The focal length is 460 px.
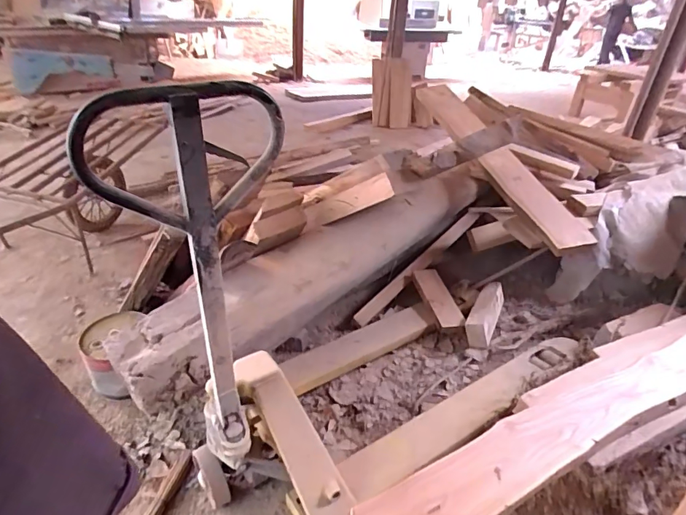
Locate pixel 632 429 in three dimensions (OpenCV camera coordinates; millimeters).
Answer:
(776, 459, 1225)

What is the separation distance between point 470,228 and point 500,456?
1.73 metres

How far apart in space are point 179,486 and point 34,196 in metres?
1.83

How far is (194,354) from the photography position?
4.743ft

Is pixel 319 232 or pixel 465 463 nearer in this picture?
pixel 465 463

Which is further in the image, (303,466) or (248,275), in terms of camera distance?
(248,275)

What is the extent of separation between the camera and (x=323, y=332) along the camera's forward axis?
219.4 centimetres

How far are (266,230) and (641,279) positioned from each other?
1.81 meters

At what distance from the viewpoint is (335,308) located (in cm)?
236.1

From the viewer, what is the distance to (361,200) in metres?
2.04

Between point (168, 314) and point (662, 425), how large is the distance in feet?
5.08

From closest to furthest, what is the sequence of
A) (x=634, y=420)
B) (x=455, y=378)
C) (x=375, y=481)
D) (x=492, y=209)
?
1. (x=634, y=420)
2. (x=375, y=481)
3. (x=455, y=378)
4. (x=492, y=209)

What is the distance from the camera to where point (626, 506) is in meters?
1.33

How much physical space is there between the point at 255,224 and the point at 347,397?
80.0 cm

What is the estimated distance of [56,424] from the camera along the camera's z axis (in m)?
0.27

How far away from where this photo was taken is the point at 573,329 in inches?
84.38

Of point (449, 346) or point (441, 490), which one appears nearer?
point (441, 490)

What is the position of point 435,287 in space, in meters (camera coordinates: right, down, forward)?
(0.495, 0.163, 2.444)

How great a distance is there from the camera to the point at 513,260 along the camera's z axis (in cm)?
246.3

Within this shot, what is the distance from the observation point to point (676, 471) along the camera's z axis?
135.0cm

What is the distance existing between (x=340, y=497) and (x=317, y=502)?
2.54 inches

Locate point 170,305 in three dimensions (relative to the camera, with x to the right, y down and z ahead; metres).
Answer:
(-0.629, 0.174, 1.669)

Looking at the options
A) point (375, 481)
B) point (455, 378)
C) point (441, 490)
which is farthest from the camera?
point (455, 378)
